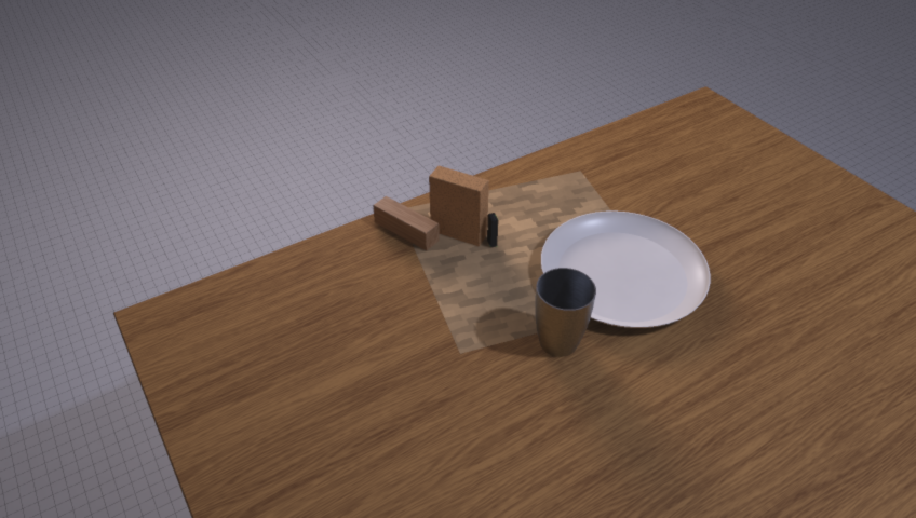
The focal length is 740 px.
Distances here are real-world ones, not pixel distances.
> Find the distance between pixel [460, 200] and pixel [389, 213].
11.7 cm.
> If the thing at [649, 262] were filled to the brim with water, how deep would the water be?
2.0 cm.
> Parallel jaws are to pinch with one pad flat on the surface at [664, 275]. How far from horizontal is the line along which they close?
90°.
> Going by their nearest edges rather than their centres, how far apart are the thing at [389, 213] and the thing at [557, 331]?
21.5 cm.
